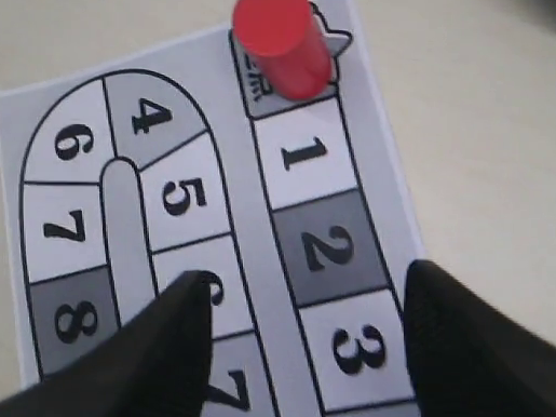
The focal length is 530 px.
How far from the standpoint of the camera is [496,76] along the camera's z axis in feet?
0.800

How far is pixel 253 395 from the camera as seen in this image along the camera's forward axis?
0.251 metres

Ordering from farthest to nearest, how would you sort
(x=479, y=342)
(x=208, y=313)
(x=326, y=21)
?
(x=326, y=21)
(x=208, y=313)
(x=479, y=342)

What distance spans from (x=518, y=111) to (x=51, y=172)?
0.242 m

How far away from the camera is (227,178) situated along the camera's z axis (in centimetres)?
27.0

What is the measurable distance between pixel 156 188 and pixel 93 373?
209mm

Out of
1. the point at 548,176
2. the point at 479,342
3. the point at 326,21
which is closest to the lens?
the point at 479,342

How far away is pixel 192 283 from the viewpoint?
108mm

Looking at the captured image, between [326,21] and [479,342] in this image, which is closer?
[479,342]

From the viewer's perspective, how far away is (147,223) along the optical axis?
0.277 m

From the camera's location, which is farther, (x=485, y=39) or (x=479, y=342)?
(x=485, y=39)

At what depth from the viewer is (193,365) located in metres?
0.105

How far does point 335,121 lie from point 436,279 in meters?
0.165

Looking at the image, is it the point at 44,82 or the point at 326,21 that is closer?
the point at 326,21

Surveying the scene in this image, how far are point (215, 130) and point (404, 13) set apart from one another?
0.112 metres

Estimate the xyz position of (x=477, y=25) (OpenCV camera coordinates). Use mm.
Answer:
(95, -87, 250)

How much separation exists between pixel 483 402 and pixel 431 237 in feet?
0.555

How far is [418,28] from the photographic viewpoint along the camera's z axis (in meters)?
0.257

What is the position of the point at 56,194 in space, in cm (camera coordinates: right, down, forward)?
(-12.0, -0.8, 29.3)

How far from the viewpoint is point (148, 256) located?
274mm

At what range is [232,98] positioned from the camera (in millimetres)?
276

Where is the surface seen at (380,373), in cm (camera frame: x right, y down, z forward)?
(4.5, 7.2, 23.8)

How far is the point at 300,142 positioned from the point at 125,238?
10.4 centimetres
